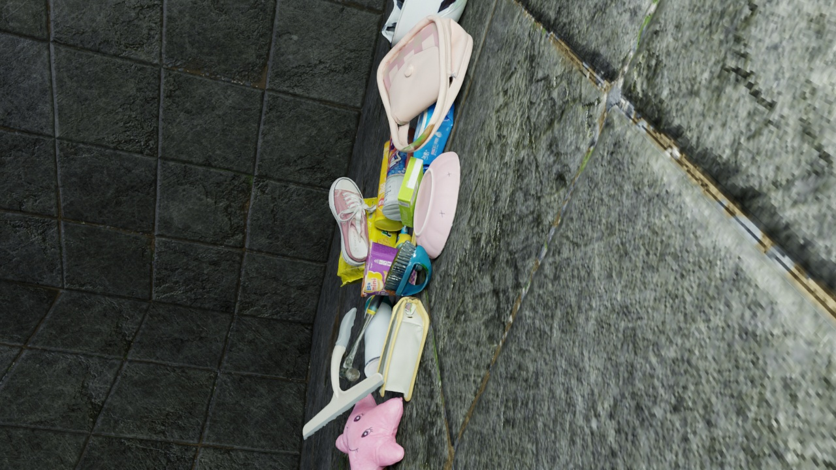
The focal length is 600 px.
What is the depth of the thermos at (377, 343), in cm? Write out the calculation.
Opposite edges: (386, 300), (366, 377)
Actual span parallel to the image plane ~ 16.8 cm
Apparent span = sqrt((386 - 366)**2 + (377 - 300)**2) = 80 px
Depth = focal length * actual span / apparent span = 600 * 16.8 / 80 = 126.0 cm
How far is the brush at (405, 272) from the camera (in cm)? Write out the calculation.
Opposite edges: (421, 246), (399, 296)
Actual span parallel to the image plane ~ 9.6 cm
Apparent span = sqrt((421 - 399)**2 + (296 - 246)**2) = 55 px
Depth = focal length * actual span / apparent span = 600 * 9.6 / 55 = 104.7 cm
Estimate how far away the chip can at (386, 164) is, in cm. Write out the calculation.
Opposite edges: (386, 141), (392, 231)
Actual span parallel to the image plane ~ 21.6 cm
Apparent span = sqrt((392 - 386)**2 + (231 - 141)**2) = 90 px
Depth = focal length * actual span / apparent span = 600 * 21.6 / 90 = 144.0 cm
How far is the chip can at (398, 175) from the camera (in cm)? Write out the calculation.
Opposite edges: (399, 151), (392, 219)
Actual span parallel to the image plane ~ 15.5 cm
Apparent span = sqrt((399 - 392)**2 + (219 - 151)**2) = 68 px
Depth = focal length * actual span / apparent span = 600 * 15.5 / 68 = 136.8 cm
